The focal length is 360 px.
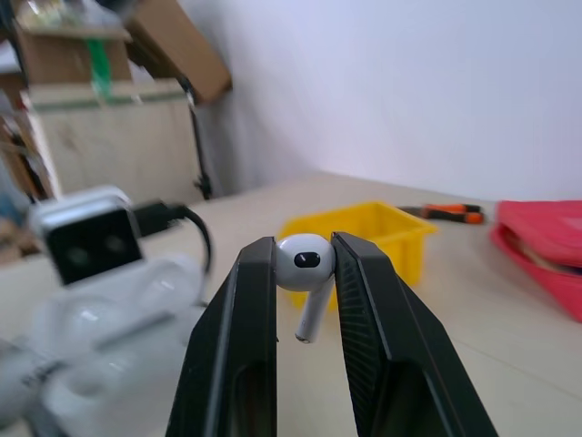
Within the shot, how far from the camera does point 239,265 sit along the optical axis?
0.251ft

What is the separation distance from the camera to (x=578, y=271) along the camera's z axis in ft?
1.29

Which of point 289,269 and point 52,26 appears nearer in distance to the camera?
point 289,269

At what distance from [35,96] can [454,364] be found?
106.6 centimetres

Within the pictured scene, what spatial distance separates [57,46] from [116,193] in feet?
3.01

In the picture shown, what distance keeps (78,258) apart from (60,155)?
89.0 centimetres

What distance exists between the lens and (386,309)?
6.5 centimetres

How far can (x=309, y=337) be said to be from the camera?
0.12 meters

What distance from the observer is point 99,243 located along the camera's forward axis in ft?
0.60

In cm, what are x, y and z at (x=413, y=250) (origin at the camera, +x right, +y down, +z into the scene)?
(15.5, 4.1, 43.4)

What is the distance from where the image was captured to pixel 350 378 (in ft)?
0.24

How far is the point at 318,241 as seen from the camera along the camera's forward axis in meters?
0.10

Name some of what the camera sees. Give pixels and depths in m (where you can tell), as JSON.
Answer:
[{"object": "earbud", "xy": [305, 268], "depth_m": 0.095}, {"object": "bin", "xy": [369, 236]}, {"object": "blurred white case", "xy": [119, 338]}]

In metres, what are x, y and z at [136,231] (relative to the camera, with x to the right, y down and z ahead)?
(-0.082, 0.008, 0.197)

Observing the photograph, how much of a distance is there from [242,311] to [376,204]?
19.56 inches

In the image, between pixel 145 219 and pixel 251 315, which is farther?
pixel 145 219

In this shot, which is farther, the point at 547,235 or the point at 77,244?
the point at 547,235

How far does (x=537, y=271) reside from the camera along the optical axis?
43.2 cm
